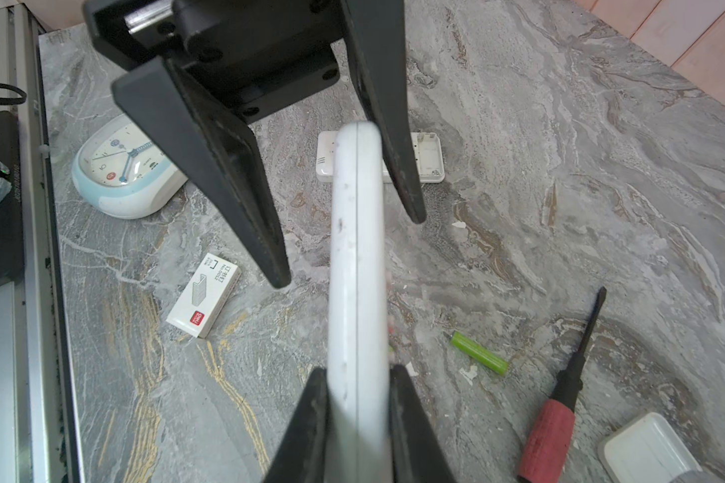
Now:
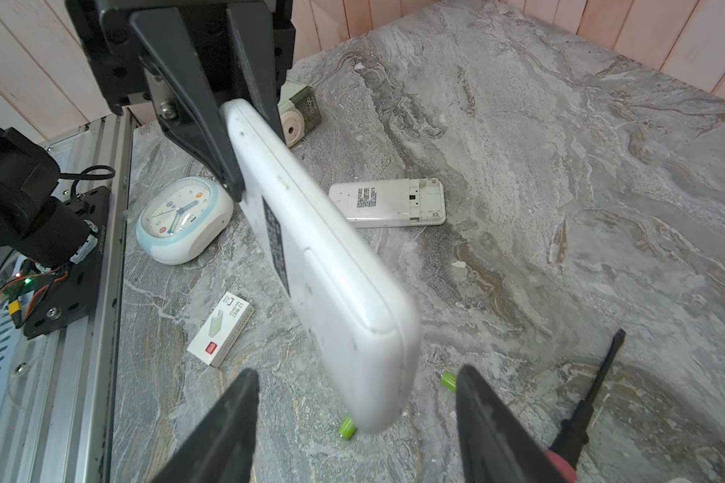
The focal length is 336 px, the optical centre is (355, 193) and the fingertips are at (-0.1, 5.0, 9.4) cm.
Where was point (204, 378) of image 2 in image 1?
[189, 351]
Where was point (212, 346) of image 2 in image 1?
[198, 316]
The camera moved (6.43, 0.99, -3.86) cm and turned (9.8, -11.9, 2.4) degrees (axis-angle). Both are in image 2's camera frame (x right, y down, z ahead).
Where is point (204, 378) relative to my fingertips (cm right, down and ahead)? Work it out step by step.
Same point in image 1: (189, 351)
Lens distortion: small
With the camera's turn undone = (189, 351) rotated by (-9.8, 11.9, -2.4) degrees = (265, 418)
Shift in x = 265 − 204 = 61 px
Pixels from centre = 265 − 355 = -90 px
Depth = (focal length × move right − pixels from centre × move ahead) ÷ shift = (336 × 6.43 − (-90) × (-3.86)) ÷ 61 = (2160.48 − 347.4) ÷ 61 = 1813.08 ÷ 61 = 29.7 cm
Right of the camera ≈ -13.3 cm
Down from the camera ≈ 15.4 cm
Offset = (right, down, depth) − fingertips = (-13.3, 15.4, 29.7) − (-0.1, 5.0, 9.4) = (-13.2, 10.4, 20.3) cm
Between the fingers? no
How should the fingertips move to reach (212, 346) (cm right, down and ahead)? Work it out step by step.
Same point in image 1: (198, 316)
Lens distortion: small
With the camera's turn undone = (198, 316) rotated by (-9.8, 11.9, -2.4) degrees = (274, 380)
Shift in x = 274 − 212 = 62 px
Pixels from centre = 274 − 355 = -81 px
Depth = (focal length × move right − pixels from centre × move ahead) ÷ shift = (336 × 6.43 − (-81) × (-3.86)) ÷ 62 = (2160.48 − 312.66) ÷ 62 = 1847.82 ÷ 62 = 29.8 cm
Right of the camera ≈ -12.6 cm
Down from the camera ≈ 12.7 cm
Offset = (right, down, depth) − fingertips = (-12.6, 12.7, 29.8) − (-0.1, 5.0, 9.4) = (-12.5, 7.7, 20.4) cm
Between the fingers? no
